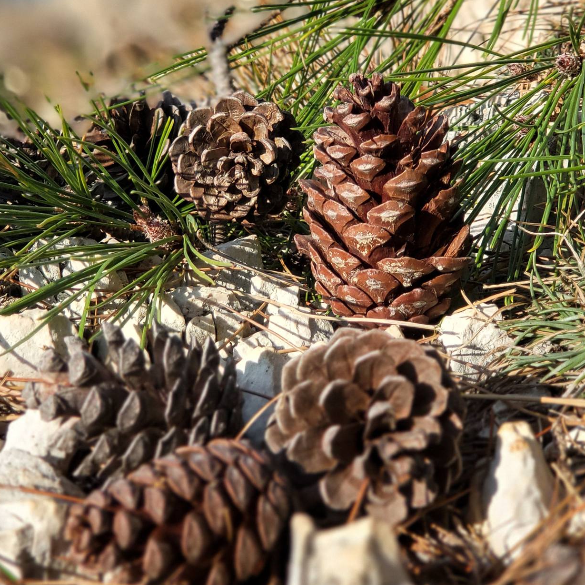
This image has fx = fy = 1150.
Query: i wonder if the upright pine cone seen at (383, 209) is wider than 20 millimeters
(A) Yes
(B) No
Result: (A) Yes
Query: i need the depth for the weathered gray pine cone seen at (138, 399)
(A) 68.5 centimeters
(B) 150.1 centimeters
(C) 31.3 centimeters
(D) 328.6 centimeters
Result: (C) 31.3 centimeters
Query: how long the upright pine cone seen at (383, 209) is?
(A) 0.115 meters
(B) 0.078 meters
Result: (B) 0.078 meters
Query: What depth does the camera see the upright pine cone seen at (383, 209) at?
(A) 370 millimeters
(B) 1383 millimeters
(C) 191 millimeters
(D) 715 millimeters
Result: (A) 370 millimeters
